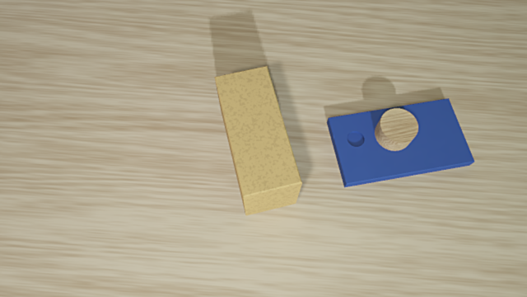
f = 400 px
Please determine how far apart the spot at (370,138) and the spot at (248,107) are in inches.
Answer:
4.1
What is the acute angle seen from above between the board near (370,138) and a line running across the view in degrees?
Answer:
10
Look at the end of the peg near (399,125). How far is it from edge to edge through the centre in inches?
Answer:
1.1
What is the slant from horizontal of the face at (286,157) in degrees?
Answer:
0
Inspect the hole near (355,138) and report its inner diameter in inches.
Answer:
0.5
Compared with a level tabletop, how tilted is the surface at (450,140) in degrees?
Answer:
0
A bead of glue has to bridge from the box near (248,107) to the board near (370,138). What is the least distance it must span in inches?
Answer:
1.6
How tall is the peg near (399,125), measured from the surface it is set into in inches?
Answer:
0.6
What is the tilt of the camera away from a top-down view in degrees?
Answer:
23
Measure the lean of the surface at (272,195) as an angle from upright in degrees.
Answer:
0
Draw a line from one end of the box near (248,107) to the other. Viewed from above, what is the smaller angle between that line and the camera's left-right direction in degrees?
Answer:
76
